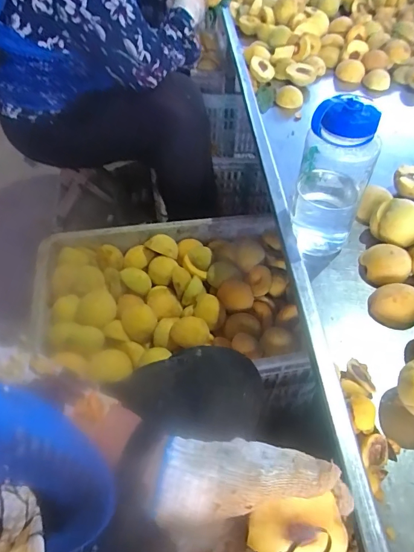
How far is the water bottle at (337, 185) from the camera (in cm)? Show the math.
Edge pixels: (358, 95), (307, 256)
True size ≈ 23.2 cm
Size in the image = √((358 − 307)² + (256 − 95)²) = 169 px
Focal length ≈ 380 px
Distance = focal length × true size ÷ size in the image = 380 × 23.2 ÷ 169 = 52.2 cm
